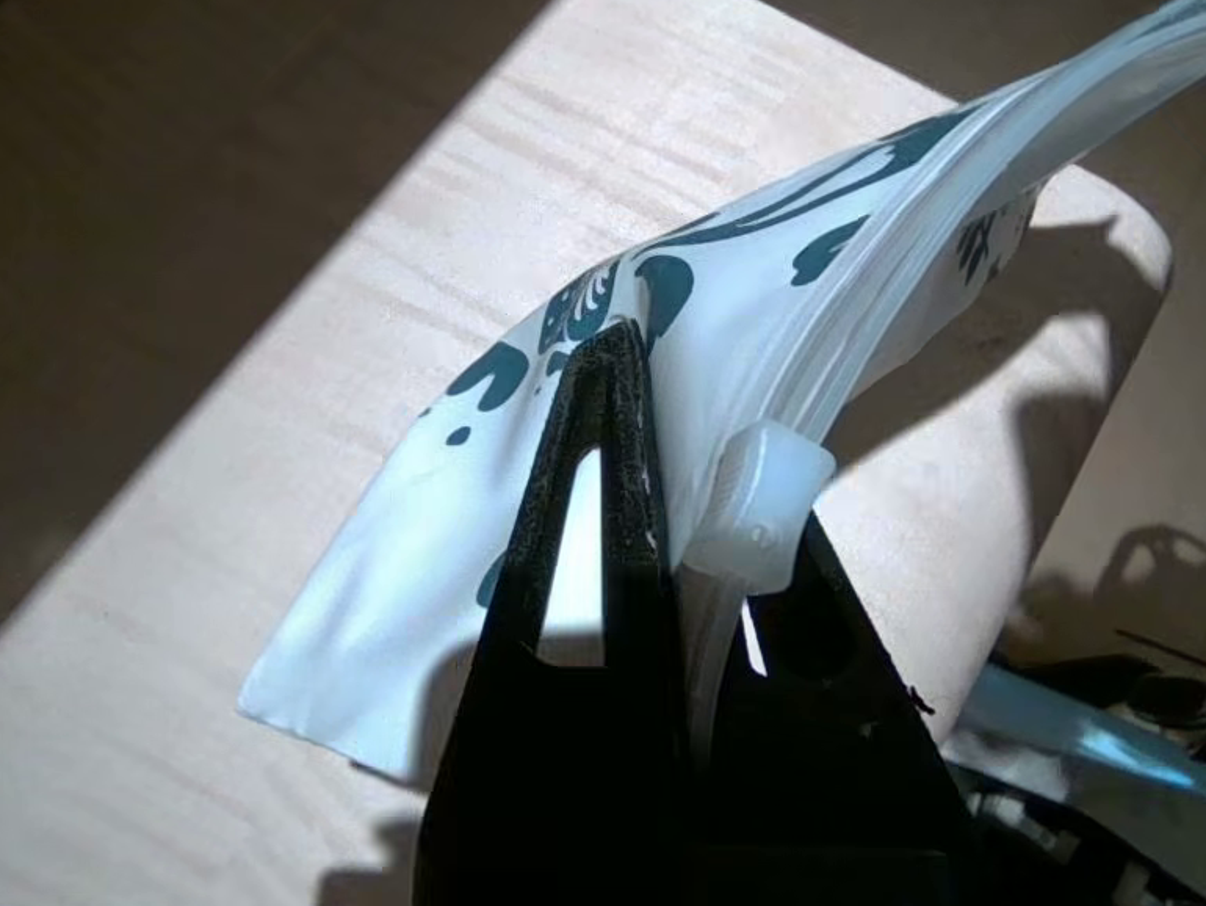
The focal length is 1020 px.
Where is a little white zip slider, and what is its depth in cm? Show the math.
Pixel: (754, 516)
Edge pixels: (726, 588), (791, 431)
Apparent span = sqrt((791 - 726)^2 + (588 - 431)^2) = 170 px
True span ≈ 1.4 cm
Depth = focal length * true span / apparent span = 1020 * 1.4 / 170 = 8.4 cm
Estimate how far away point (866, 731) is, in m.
0.08
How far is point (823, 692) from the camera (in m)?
0.08
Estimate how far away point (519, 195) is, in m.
0.30
